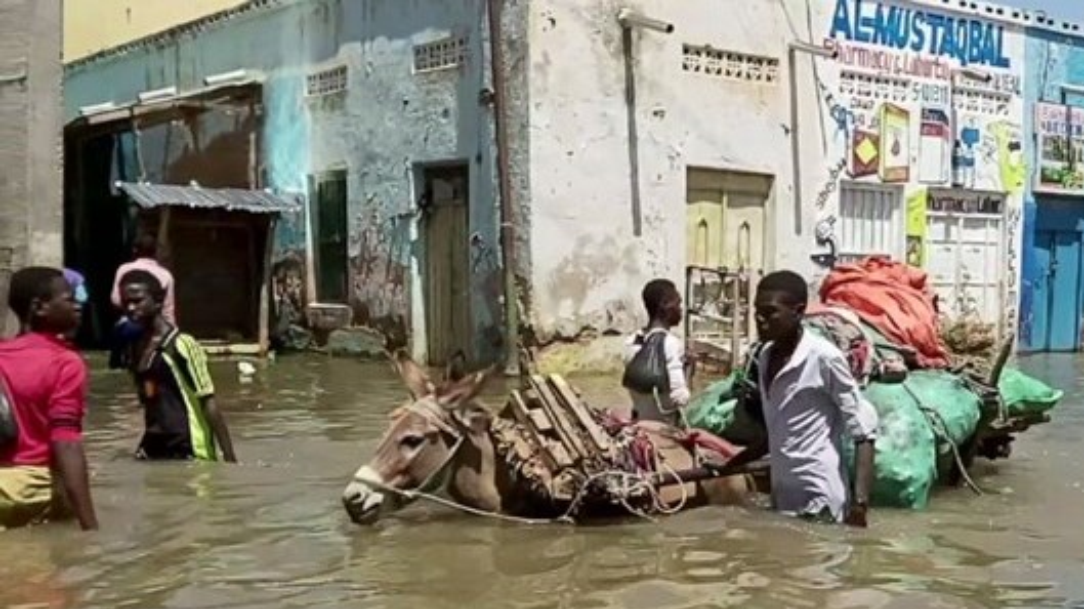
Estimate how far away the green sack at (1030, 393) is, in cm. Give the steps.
Edges: (998, 392), (1063, 392)
Actual span ≈ 37.8 cm
Span in pixels = 1063 − 998 = 65 px
Focal length ≈ 1530 px
Distance from the camera = focal length × actual span ÷ span in pixels = 1530 × 37.8 ÷ 65 = 889.8 cm
